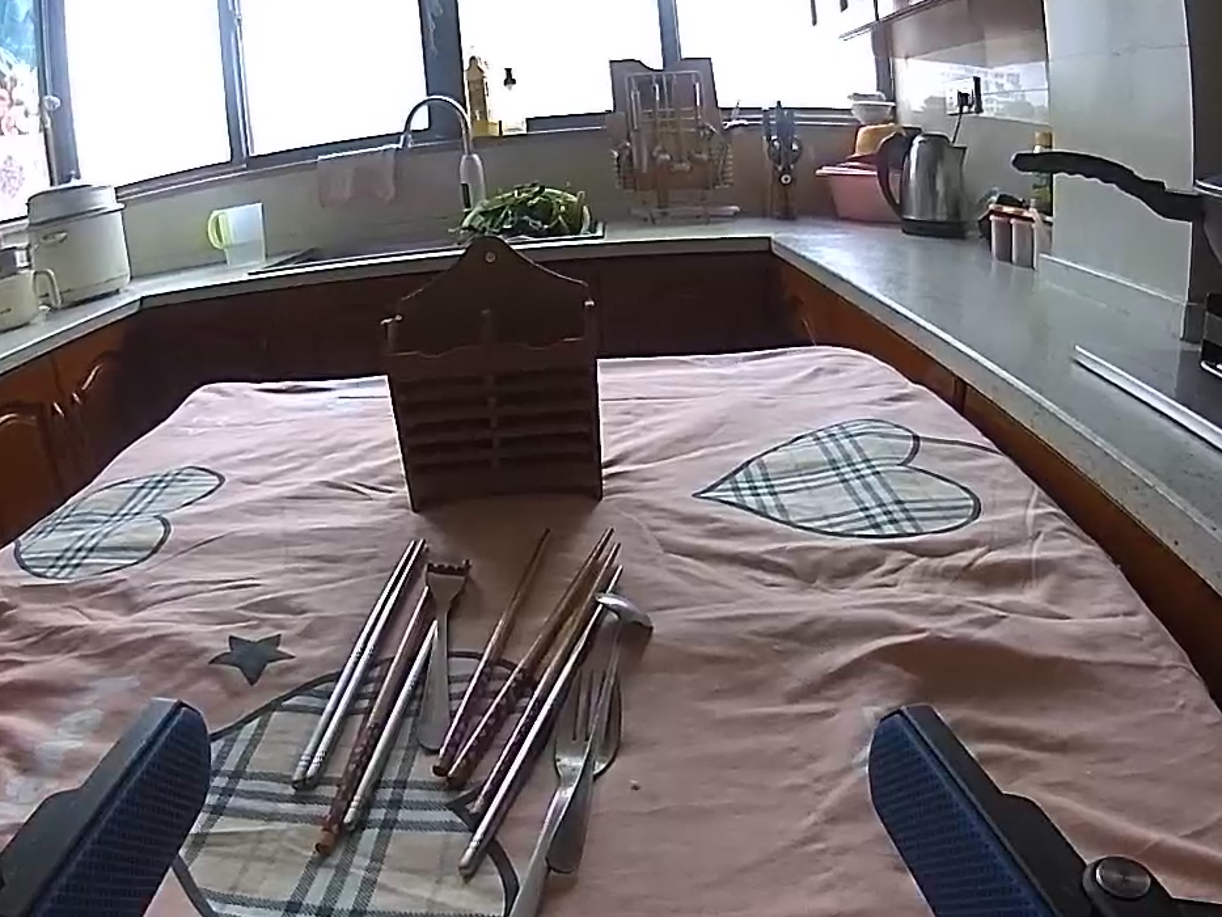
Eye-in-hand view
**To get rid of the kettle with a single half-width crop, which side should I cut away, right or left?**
right

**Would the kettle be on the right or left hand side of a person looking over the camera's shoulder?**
right

